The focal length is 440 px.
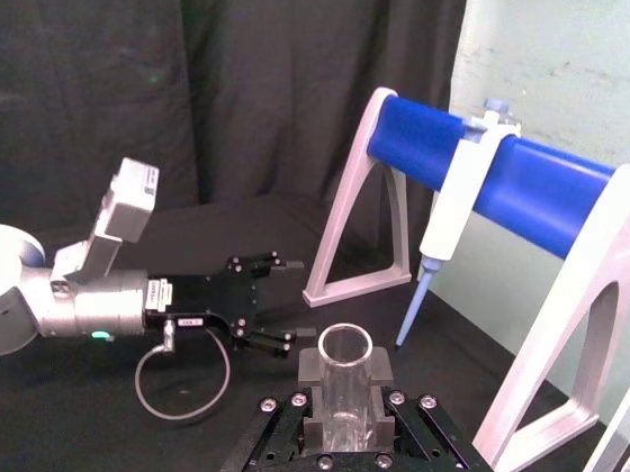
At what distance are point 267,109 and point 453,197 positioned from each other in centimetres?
51.1

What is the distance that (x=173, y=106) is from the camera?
70.9 cm

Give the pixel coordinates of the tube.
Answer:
(344,351)

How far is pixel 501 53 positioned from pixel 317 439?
2.680 feet

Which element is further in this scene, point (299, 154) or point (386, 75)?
point (299, 154)

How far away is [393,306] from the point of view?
1.961 ft

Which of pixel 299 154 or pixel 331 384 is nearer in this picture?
pixel 331 384

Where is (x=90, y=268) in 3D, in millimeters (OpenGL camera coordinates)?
(-166, -24, -324)

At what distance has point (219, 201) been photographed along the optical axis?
0.849 meters

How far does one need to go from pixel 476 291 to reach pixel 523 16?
21.07 inches

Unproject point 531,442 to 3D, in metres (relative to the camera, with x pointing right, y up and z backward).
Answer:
(0.197, -0.188, -0.406)

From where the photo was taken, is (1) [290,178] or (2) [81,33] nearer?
(2) [81,33]

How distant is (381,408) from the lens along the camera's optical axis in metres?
0.138

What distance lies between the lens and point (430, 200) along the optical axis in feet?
3.047

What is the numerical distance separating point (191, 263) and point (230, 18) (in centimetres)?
39.2

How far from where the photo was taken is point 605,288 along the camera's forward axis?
0.337 meters

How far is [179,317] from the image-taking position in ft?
1.250

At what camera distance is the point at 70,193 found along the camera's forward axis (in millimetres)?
721
